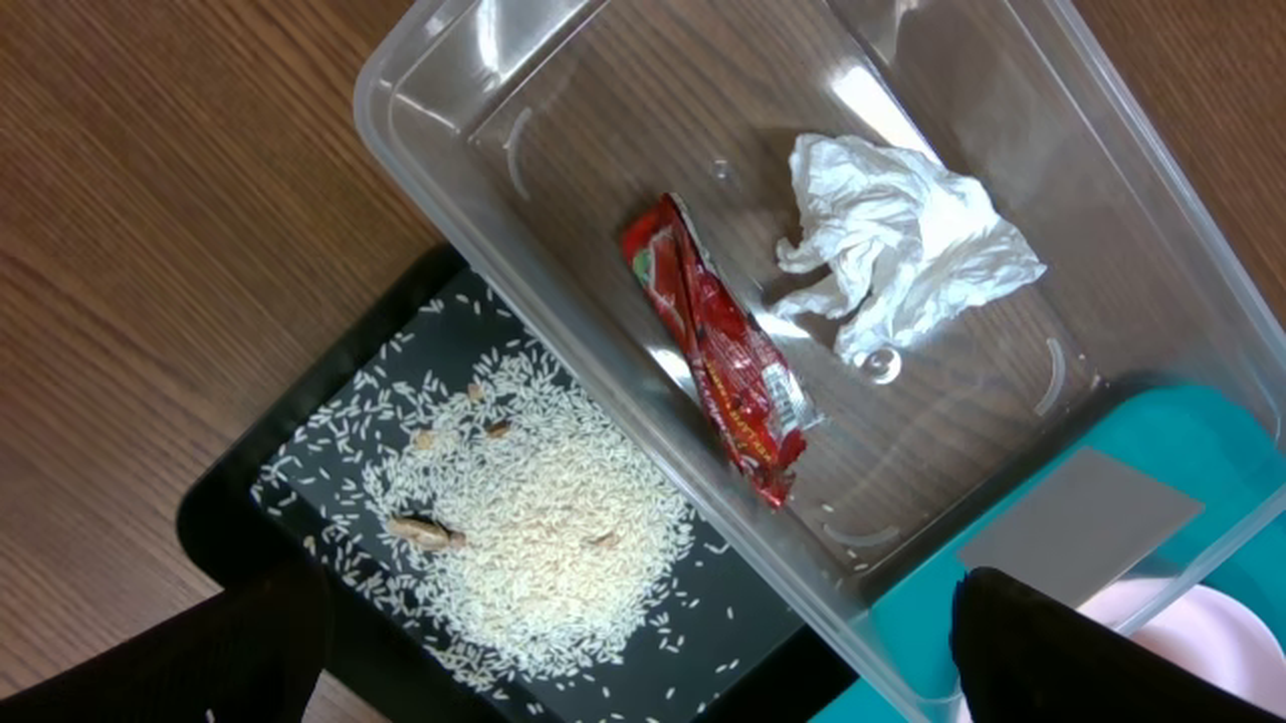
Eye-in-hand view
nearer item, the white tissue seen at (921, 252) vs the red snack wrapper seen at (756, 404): white tissue
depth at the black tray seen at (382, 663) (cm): 32.0
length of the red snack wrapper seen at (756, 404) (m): 0.129
